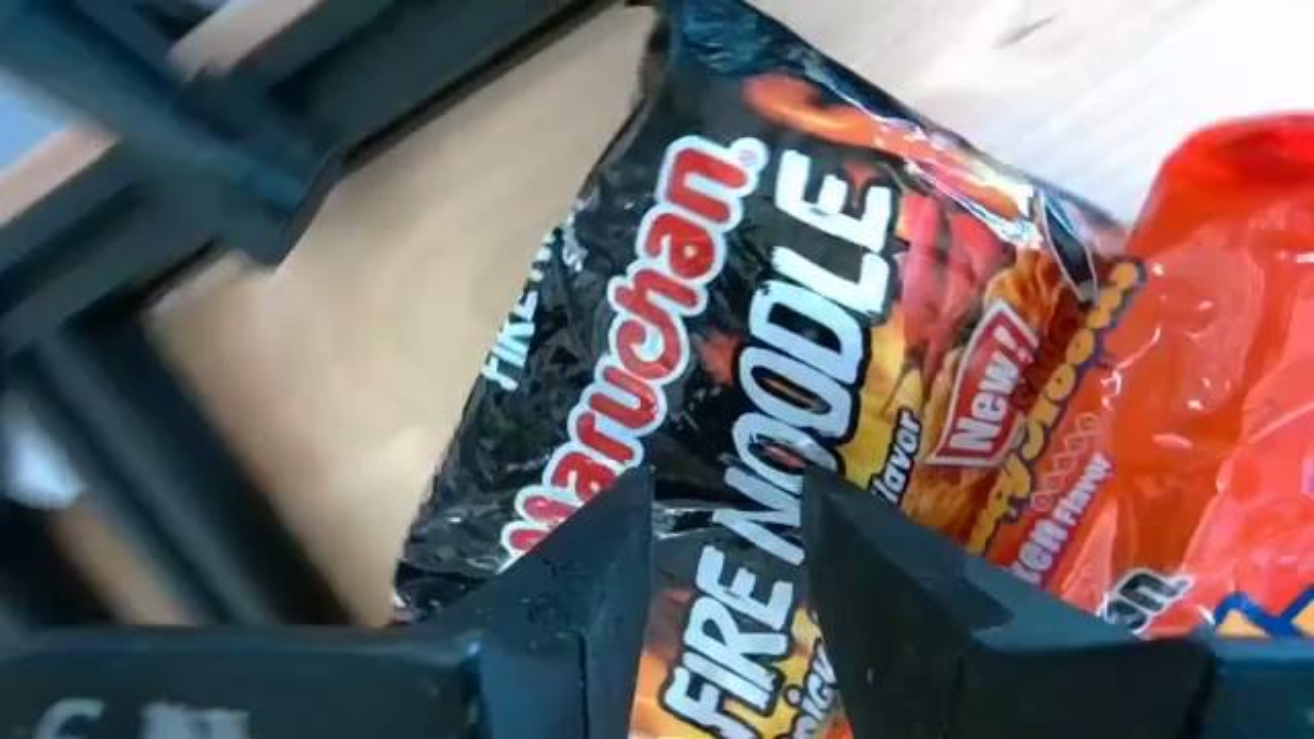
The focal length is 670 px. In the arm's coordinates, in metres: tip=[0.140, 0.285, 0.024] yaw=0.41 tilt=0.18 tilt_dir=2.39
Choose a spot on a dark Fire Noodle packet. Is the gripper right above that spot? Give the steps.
Dark Fire Noodle packet: pixel (760, 352)
Spot straight below the gripper: (724, 489)
Error right in the image: about 0.006 m
Error up in the image: about 0.024 m
Image right, in the arm's axes = (cos(yaw), sin(yaw)) = (cos(0.41), sin(0.41)) = (0.917, 0.399)
Image up, in the arm's axes = (-sin(yaw), cos(yaw)) = (-0.399, 0.917)
Move = error right * image right + error up * image up = 0.006 * (0.917, 0.399) + 0.024 * (-0.399, 0.917) = (-0.004, 0.024) m
Target = tip + move = (0.140, 0.285) + (-0.004, 0.024) = (0.136, 0.309) m
Length of the move = sqrt((-0.004)^2 + 0.024^2) = 0.024 m
Lined up (within 0.02 m)? 0.024 >= 0.02, so no
